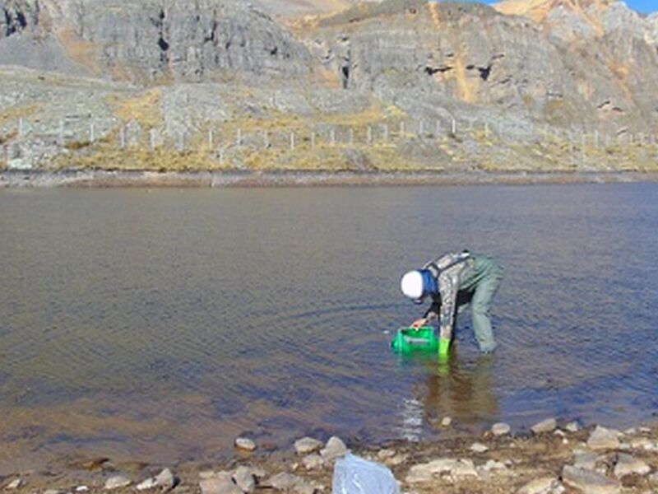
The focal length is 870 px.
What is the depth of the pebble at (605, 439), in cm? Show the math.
Edge pixels: (586, 441), (620, 441)
True size ≈ 35.2 cm
Size in pixels = 620 − 586 = 34 px
Depth = focal length × true size ÷ size in pixels = 870 × 35.2 ÷ 34 = 900.7 cm
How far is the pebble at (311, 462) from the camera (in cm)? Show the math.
Edge pixels: (301, 462), (324, 462)
True size ≈ 22.5 cm
Size in pixels = 324 − 301 = 23 px
Depth = focal length × true size ÷ size in pixels = 870 × 22.5 ÷ 23 = 851.1 cm
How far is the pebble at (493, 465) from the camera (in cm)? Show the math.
Edge pixels: (481, 467), (506, 465)
True size ≈ 24.2 cm
Size in pixels = √((506 − 481)² + (467 − 465)²) = 25 px
Depth = focal length × true size ÷ size in pixels = 870 × 24.2 ÷ 25 = 842.2 cm
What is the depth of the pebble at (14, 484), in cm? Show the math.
Edge pixels: (5, 489), (22, 479)
True size ≈ 19.3 cm
Size in pixels = √((22 − 5)² + (489 − 479)²) = 20 px
Depth = focal length × true size ÷ size in pixels = 870 × 19.3 ÷ 20 = 839.5 cm
